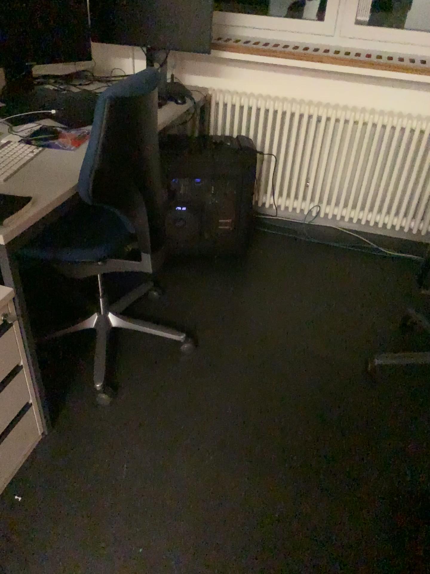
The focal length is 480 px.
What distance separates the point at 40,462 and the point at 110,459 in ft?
0.71

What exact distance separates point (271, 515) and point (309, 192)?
1.85m

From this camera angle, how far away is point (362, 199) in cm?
268

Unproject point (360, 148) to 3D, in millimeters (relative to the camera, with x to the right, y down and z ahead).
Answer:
(778, -705, 2527)

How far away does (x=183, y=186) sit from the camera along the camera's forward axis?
2371 millimetres

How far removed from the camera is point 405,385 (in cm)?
184

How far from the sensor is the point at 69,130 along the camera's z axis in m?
1.76

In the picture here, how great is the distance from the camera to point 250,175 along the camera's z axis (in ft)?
7.71

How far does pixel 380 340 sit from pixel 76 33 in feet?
6.09

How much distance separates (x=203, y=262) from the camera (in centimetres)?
253

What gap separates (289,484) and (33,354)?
0.90 metres

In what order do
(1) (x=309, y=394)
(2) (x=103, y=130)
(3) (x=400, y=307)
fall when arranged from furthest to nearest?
(3) (x=400, y=307)
(1) (x=309, y=394)
(2) (x=103, y=130)

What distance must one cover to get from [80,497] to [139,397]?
420 mm

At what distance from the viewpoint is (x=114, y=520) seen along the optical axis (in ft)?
4.47

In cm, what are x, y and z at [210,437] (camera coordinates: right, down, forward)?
(-1, 53, 162)

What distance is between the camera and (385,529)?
1397 mm

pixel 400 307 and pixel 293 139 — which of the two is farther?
pixel 293 139

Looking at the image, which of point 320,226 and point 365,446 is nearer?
point 365,446

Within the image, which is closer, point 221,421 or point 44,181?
point 44,181

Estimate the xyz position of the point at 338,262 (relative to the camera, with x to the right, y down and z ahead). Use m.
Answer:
(0.68, -0.10, 2.59)

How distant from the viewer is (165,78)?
238cm

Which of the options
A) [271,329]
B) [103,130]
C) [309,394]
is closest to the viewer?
[103,130]

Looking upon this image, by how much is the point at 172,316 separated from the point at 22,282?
2.19 feet
